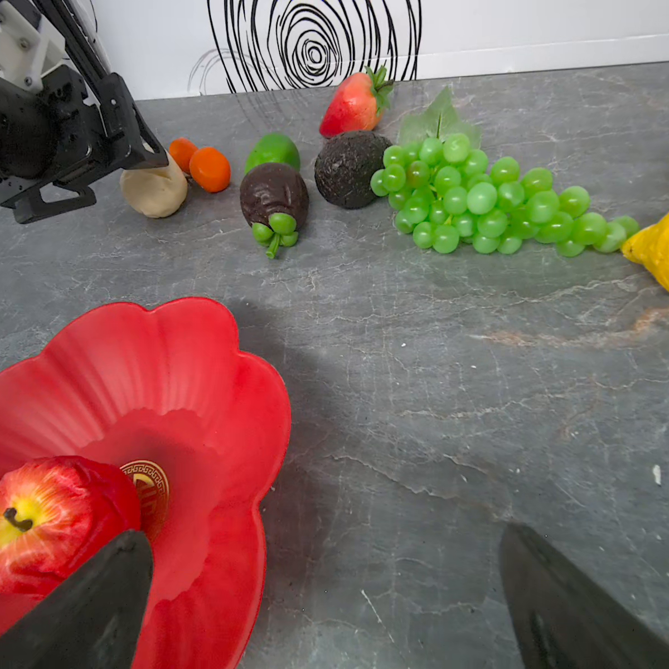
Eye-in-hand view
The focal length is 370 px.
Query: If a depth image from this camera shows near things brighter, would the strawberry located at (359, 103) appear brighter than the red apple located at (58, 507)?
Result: no
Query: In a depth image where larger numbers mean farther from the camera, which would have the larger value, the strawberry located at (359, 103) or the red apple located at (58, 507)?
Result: the strawberry
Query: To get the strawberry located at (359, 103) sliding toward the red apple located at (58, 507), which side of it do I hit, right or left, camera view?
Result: right
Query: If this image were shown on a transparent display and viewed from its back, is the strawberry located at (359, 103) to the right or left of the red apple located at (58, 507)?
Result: left
